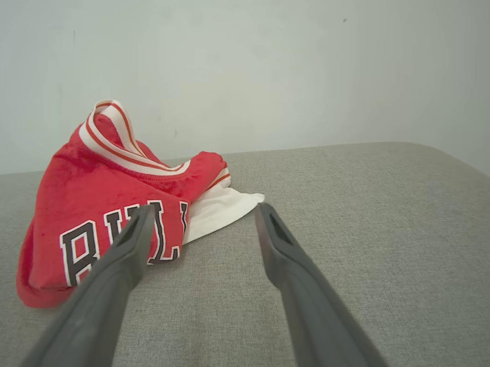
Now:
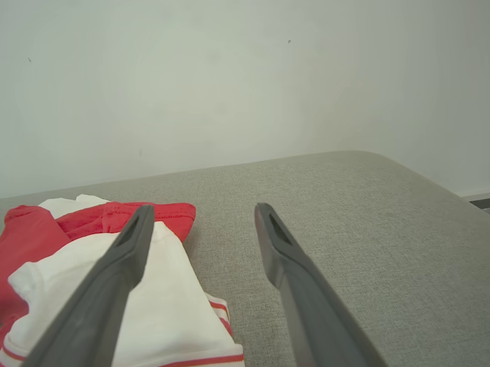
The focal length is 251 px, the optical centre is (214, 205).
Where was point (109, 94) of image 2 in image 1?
[149, 70]
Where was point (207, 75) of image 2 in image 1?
[252, 54]
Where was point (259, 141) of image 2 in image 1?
[300, 127]
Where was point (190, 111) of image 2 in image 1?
[231, 92]
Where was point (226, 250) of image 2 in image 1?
hidden
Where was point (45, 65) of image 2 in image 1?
[88, 39]
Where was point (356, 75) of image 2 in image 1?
[414, 61]
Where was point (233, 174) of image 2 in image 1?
[278, 159]
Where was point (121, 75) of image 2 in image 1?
[163, 51]
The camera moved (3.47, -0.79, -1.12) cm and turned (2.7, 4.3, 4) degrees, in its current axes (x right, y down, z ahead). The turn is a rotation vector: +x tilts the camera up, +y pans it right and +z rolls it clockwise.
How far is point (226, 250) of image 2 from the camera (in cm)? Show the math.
Same point in image 1: hidden, so can't triangulate
Estimated depth ≈ 26.6 cm
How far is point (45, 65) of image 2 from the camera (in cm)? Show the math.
Same point in image 1: (88, 39)
Lens distortion: too large to triangulate
Estimated depth ≈ 54.3 cm
